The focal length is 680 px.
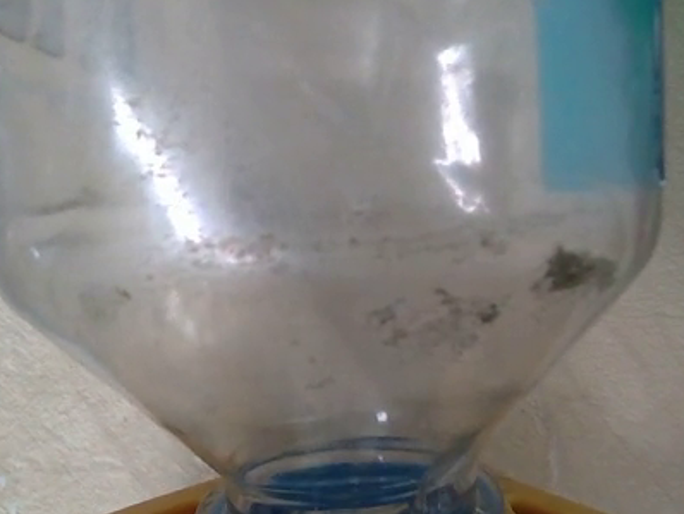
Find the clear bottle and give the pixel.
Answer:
(308, 167)

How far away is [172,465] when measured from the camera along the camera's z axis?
0.355 ft

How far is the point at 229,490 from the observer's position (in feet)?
0.235

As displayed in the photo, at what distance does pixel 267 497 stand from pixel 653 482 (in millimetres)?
65

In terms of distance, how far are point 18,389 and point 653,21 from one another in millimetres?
110

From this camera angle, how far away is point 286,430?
6.8 centimetres

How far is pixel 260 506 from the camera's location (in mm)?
68

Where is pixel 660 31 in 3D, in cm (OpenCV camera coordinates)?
(4.4, -3.1, 9.2)

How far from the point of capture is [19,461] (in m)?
0.111

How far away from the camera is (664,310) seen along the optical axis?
0.098 meters

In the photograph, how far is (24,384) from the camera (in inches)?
4.29

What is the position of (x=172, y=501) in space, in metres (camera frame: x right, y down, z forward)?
(-0.021, 0.030, 0.082)

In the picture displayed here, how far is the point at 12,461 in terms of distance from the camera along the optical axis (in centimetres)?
11.1

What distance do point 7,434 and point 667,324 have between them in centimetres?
10.5
